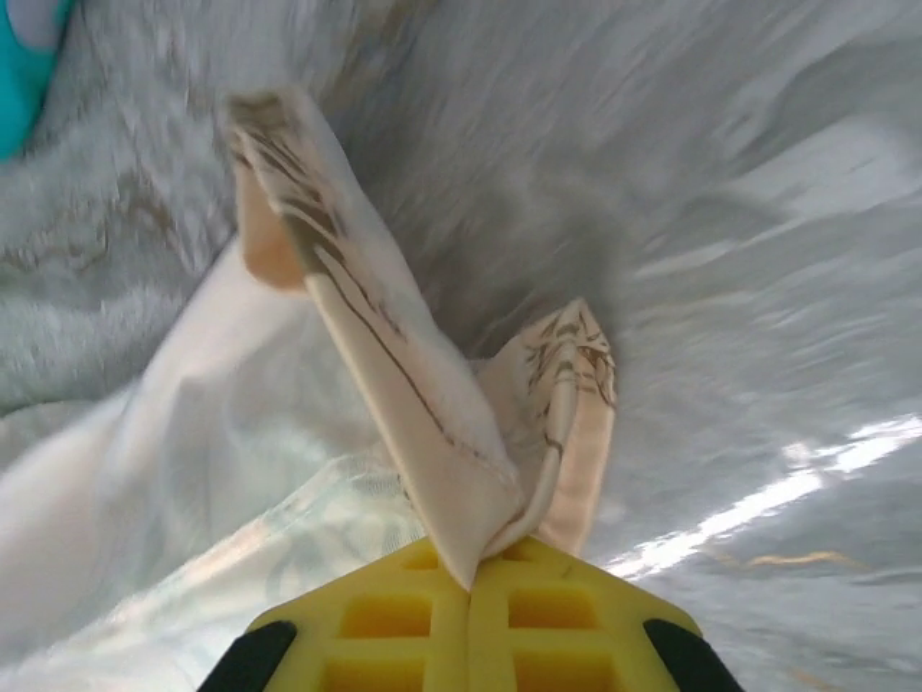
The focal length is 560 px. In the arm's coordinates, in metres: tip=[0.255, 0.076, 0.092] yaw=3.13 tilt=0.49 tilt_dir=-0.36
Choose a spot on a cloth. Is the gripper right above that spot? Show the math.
Cloth: at (241, 476)
Spot straight below the gripper: (567, 429)
Error right in the picture ≈ -0.109 m
Error up in the picture ≈ -0.033 m
Picture right, in the arm's axes = (cos(yaw), sin(yaw)) = (cos(3.13), sin(3.13)) = (-1.000, 0.012)
Picture up, in the arm's axes = (-sin(yaw), cos(yaw)) = (-0.012, -1.000)
Move = error right · picture right + error up · picture up = -0.109 · (-1.000, 0.012) + (-0.033) · (-0.012, -1.000) = (0.109, 0.032) m
Target = tip + move = (0.255, 0.076) + (0.109, 0.032) = (0.364, 0.108) m
Length of the move = √(0.109² + 0.032²) = 0.114 m
Lined up (within 0.02 m)? 0.114 ≥ 0.02, so no
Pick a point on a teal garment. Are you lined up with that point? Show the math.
Teal garment: at (26, 68)
Spot straight below the gripper: (567, 429)
Error right in the picture ≈ -0.201 m
Error up in the picture ≈ 0.104 m
Picture right, in the arm's axes = (cos(yaw), sin(yaw)) = (cos(3.13), sin(3.13)) = (-1.000, 0.012)
Picture up, in the arm's axes = (-sin(yaw), cos(yaw)) = (-0.012, -1.000)
Move = error right · picture right + error up · picture up = -0.201 · (-1.000, 0.012) + 0.104 · (-0.012, -1.000) = (0.200, -0.106) m
Target = tip + move = (0.255, 0.076) + (0.200, -0.106) = (0.455, -0.030) m
Length of the move = √(0.200² + (-0.106)²) = 0.226 m
Lined up (within 0.02 m)? 0.226 ≥ 0.02, so no
